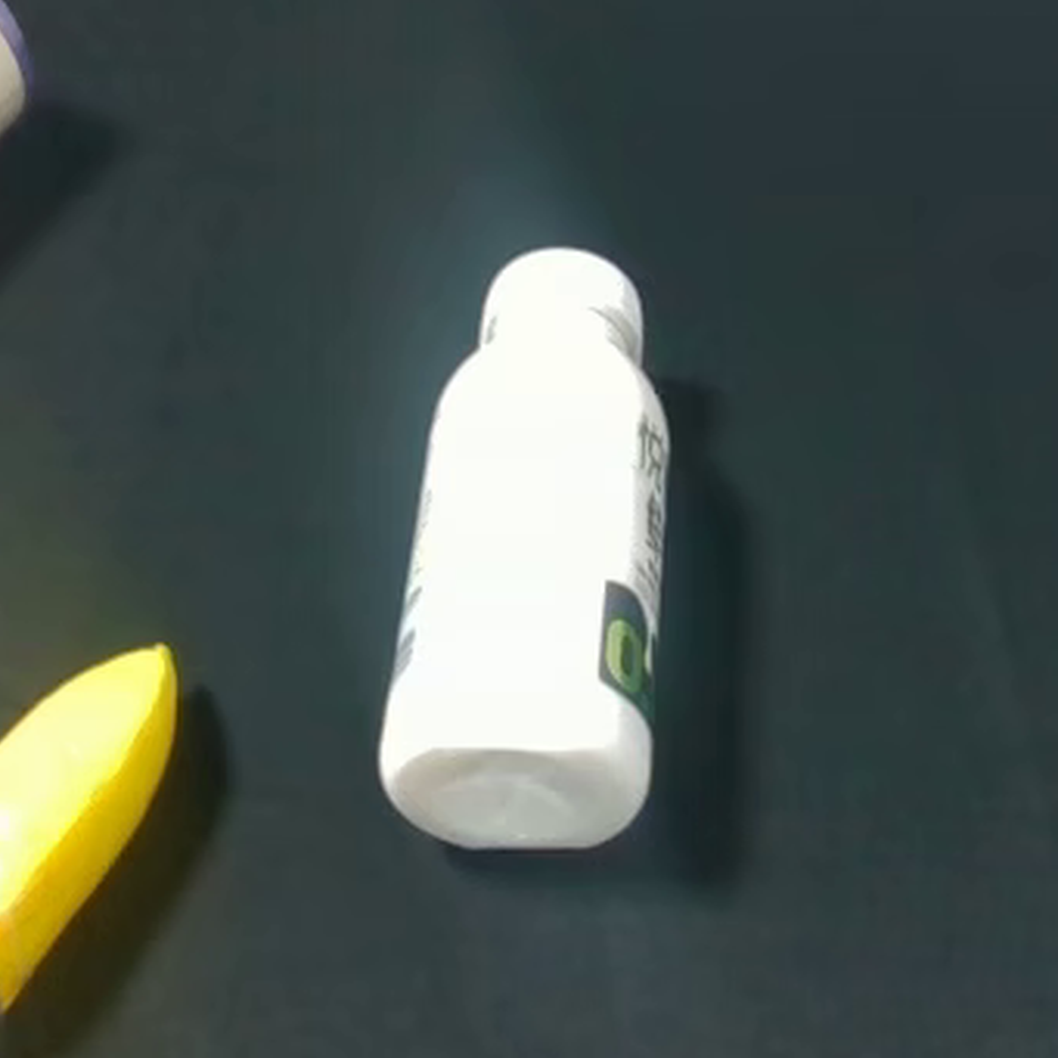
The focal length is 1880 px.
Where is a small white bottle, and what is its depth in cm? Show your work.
Pixel: (519, 705)
Edge pixels: (416, 541), (661, 556)
Size in the image = √((661 - 416)² + (556 - 541)²) = 245 px
Physical size ≈ 5.6 cm
Depth = focal length · physical size / size in the image = 1880 · 5.6 / 245 = 43.0 cm
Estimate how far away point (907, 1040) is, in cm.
38.5
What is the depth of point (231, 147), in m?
0.57
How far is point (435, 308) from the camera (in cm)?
52.8
